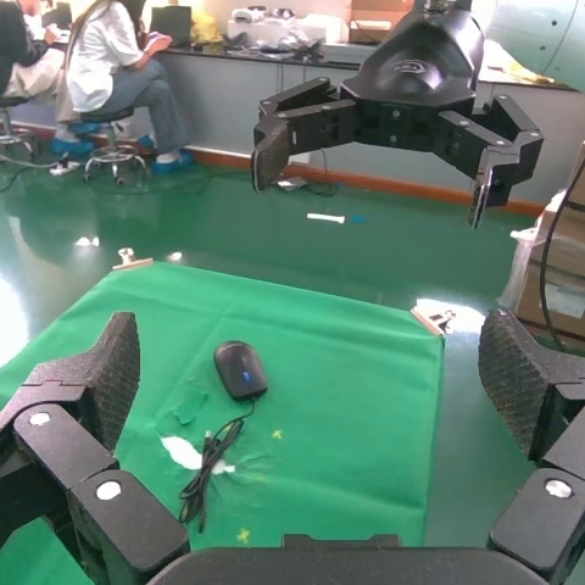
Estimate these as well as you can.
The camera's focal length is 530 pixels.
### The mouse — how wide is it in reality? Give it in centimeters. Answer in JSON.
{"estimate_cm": 6.0}

